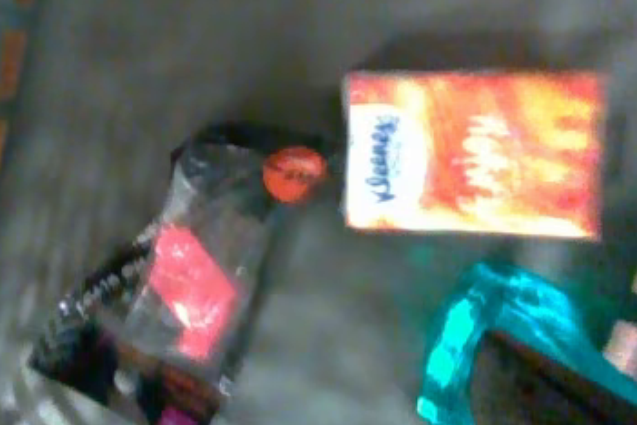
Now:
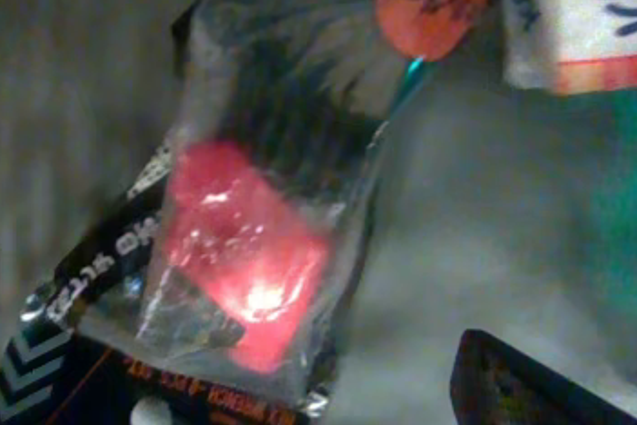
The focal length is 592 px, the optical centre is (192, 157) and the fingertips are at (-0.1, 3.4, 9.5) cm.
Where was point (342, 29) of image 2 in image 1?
[247, 179]
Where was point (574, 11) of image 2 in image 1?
[357, 190]
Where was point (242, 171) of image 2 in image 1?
[193, 242]
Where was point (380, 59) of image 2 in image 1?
[264, 197]
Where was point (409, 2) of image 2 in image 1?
[278, 172]
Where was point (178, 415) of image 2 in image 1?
[143, 379]
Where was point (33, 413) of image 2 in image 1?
[59, 363]
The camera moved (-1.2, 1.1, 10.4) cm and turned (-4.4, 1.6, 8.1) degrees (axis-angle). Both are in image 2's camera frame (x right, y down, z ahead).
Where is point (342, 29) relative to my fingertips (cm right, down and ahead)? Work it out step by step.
In image 1: (247, 179)
Lens distortion: small
Corrected for the turn = (247, 179) rotated by (4.4, -1.6, -8.1) degrees = (230, 127)
Parallax in x = 230 − 342 = -112 px
Pixels from centre = 230 − 192 = 38 px
Depth = (focal length × move right − pixels from centre × move ahead) / parallax = (592 × (-1.2) − 38 × 10.4) / (-112) = (-710.4 − 395.2) / (-112) = -1105.6 / (-112) = 9.9 cm
Right of the camera = (x − centre x) × depth / focal length = (342 − 192) × 9.9 / 592 = 2.5 cm
Down from the camera = (y − centre y) × depth / focal length = (29 − 157) × 9.9 / 592 = -2.1 cm
Offset = (right, down, depth) − fingertips = (2.5, -2.1, 9.9) − (-0.1, 3.4, 9.5) = (2.6, -5.5, 0.4) cm
Is that point where the fingertips would close? no
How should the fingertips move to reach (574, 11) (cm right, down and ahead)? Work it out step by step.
In image 1: (357, 190)
Lens distortion: small
Corrected for the turn = (357, 190) rotated by (4.4, -1.6, -8.1) degrees = (339, 122)
Parallax in x = 339 − 574 = -235 px
Pixels from centre = 339 − 192 = 147 px
Depth = (focal length × move right − pixels from centre × move ahead) / parallax = (592 × (-1.2) − 147 × 10.4) / (-235) = (-710.4 − 1528.8) / (-235) = -2239.2 / (-235) = 9.5 cm
Right of the camera = (x − centre x) × depth / focal length = (574 − 192) × 9.5 / 592 = 6.1 cm
Down from the camera = (y − centre y) × depth / focal length = (11 − 157) × 9.5 / 592 = -2.3 cm
Offset = (right, down, depth) − fingertips = (6.1, -2.3, 9.5) − (-0.1, 3.4, 9.5) = (6.2, -5.7, 0.0) cm
Is that point where the fingertips would close? no
